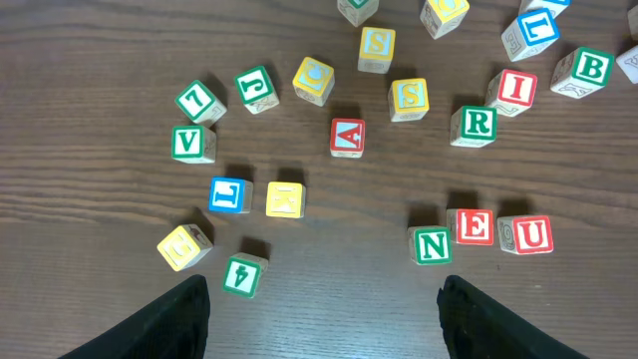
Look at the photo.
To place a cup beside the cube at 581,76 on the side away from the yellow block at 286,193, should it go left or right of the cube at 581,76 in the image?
right
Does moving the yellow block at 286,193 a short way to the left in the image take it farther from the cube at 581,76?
yes
